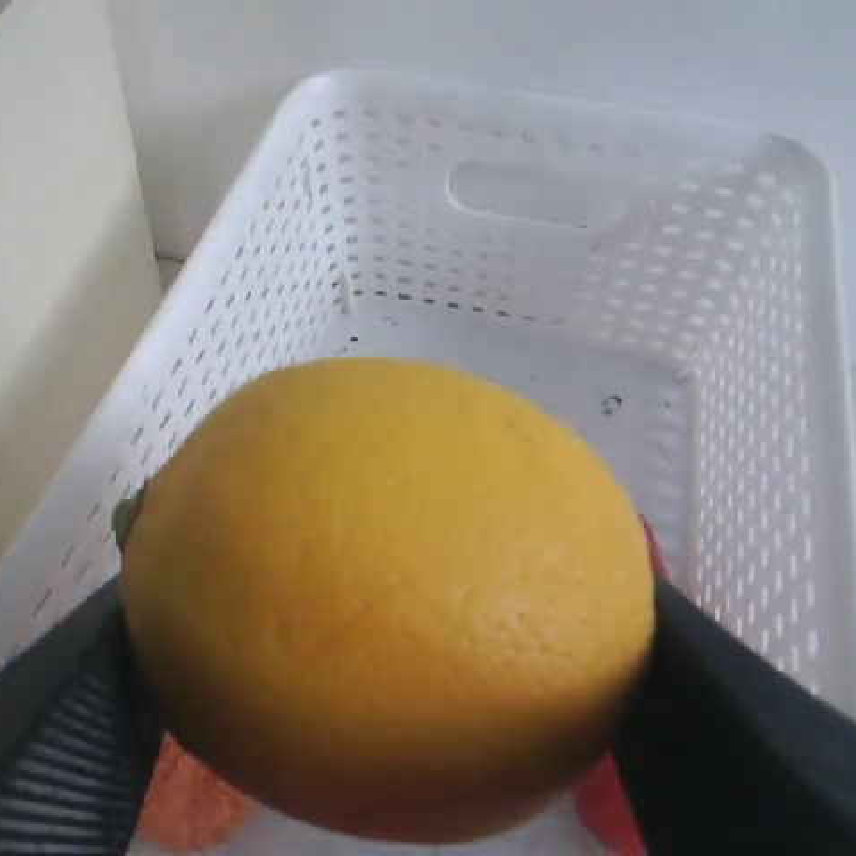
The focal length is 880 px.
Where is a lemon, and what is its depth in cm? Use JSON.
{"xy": [387, 569], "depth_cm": 8.2}
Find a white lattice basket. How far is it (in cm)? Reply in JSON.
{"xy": [708, 268], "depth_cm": 26.5}
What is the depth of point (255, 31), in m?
0.254
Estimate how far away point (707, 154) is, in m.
0.241
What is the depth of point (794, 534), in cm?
17.8
